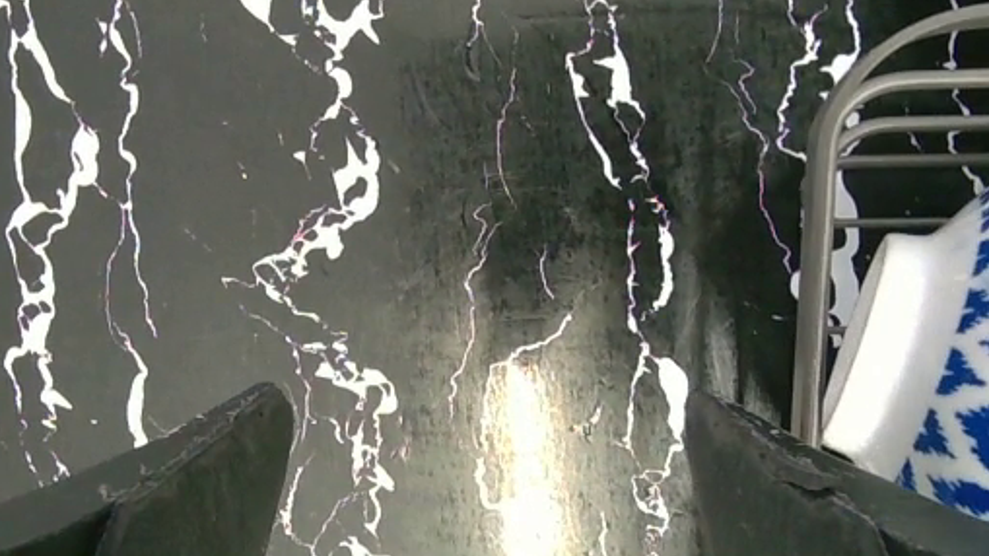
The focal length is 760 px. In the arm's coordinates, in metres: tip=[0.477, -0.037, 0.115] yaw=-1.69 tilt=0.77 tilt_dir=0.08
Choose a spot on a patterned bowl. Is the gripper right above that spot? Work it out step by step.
Patterned bowl: pixel (972, 385)
Where the gripper would land: (550, 334)
Gap right in the picture ≈ 0.083 m
Gap up in the picture ≈ 0.011 m, after correcting for the viewing angle (in raw pixels, the point is below the landing spot)
Picture right, in the arm's axes = (cos(yaw), sin(yaw)) = (cos(-1.69), sin(-1.69)) = (-0.119, -0.993)
Picture up, in the arm's axes = (-sin(yaw), cos(yaw)) = (0.993, -0.119)
Move = gap right * picture right + gap up * picture up = 0.083 * (-0.119, -0.993) + 0.011 * (0.993, -0.119) = (0.001, -0.084) m
Target = tip + move = (0.477, -0.037) + (0.001, -0.084) = (0.478, -0.121) m
Length of the move = sqrt(0.001^2 + (-0.084)^2) = 0.084 m
Lined up (within 0.02 m)? 0.084 >= 0.02, so no
